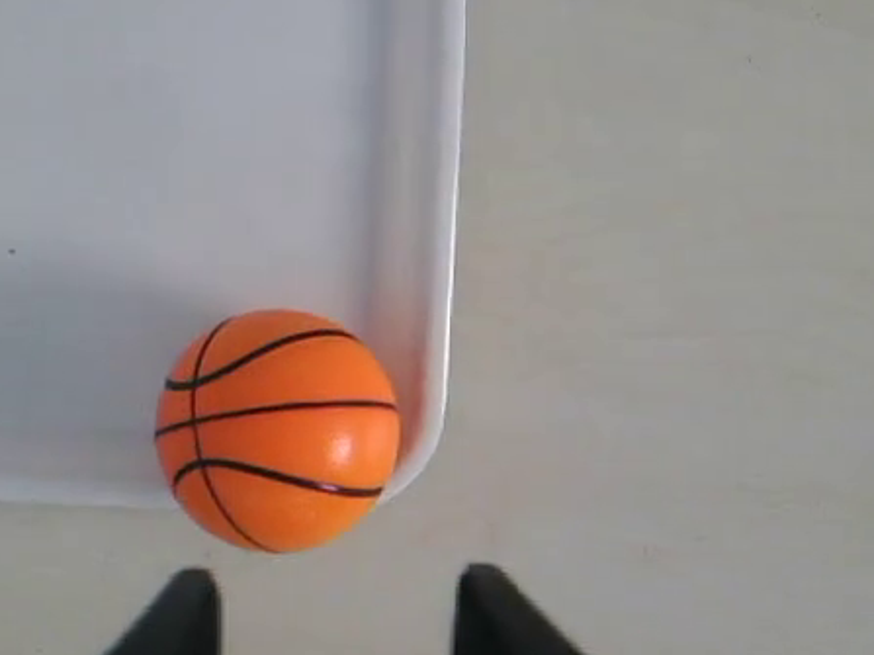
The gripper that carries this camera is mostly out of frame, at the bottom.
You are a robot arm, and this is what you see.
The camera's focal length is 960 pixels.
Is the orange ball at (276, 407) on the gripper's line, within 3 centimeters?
Yes.
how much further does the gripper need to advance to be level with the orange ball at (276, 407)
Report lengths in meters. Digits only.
0.095
